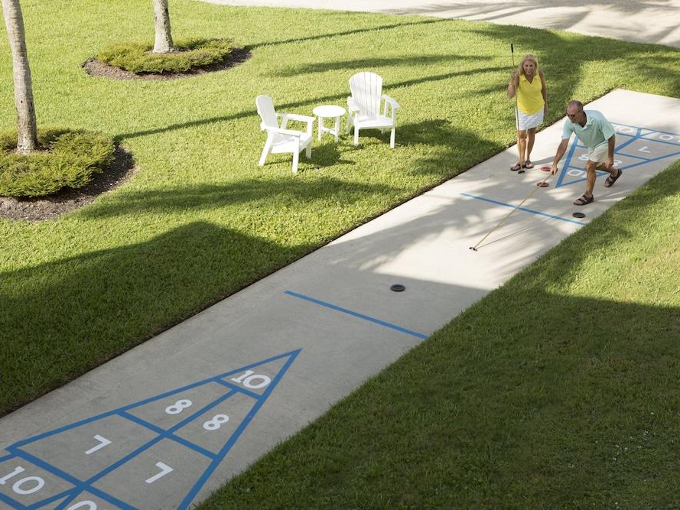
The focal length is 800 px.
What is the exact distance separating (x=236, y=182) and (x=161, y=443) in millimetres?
5628

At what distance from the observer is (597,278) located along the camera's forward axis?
8705 mm

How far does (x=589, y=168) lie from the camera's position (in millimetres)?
10685

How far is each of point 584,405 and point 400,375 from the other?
5.18ft

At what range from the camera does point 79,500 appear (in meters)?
5.83

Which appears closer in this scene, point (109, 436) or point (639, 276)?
point (109, 436)

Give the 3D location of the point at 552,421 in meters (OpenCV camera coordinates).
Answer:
(1.70, 1.34, 6.42)

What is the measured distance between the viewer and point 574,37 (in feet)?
65.0

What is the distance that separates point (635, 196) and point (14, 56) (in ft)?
30.0

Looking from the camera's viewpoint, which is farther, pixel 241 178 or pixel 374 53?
pixel 374 53

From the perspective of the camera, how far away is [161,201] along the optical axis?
10.9 m

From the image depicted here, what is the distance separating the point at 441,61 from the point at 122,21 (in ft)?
29.3

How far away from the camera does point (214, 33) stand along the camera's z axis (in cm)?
1993

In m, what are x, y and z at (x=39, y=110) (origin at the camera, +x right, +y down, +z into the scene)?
(-5.44, -2.62, 14.47)

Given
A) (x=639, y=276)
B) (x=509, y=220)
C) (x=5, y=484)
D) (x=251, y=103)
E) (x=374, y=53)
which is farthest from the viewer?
(x=374, y=53)

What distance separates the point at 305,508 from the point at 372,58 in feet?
45.0

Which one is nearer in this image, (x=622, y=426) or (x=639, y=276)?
(x=622, y=426)

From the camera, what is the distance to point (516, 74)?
1146 centimetres

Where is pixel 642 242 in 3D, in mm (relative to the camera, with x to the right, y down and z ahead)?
(3582, -145, 9491)

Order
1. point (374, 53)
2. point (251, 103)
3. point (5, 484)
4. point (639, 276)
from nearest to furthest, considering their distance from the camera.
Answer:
point (5, 484)
point (639, 276)
point (251, 103)
point (374, 53)

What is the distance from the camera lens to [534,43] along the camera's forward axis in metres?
19.0

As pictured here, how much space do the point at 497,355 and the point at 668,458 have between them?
1805 millimetres

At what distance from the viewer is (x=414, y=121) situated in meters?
14.0
